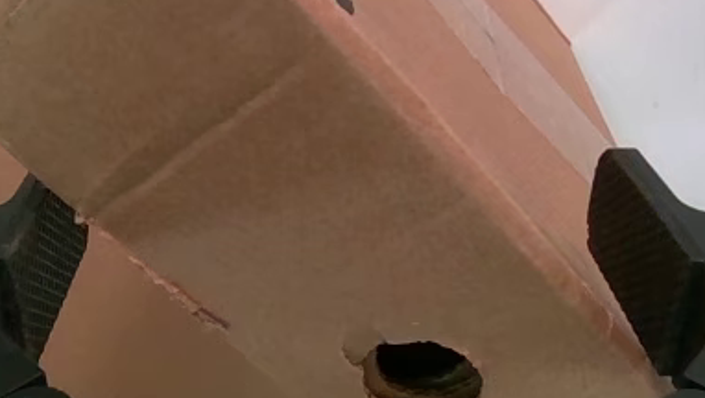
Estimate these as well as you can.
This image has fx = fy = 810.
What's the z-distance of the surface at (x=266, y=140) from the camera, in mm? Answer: 119 mm.
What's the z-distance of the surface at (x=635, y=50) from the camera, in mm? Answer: 378 mm.
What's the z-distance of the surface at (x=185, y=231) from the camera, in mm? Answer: 131 mm.
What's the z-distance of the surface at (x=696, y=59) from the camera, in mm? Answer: 381 mm.
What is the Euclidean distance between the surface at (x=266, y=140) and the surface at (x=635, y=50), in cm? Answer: 30.3 cm.
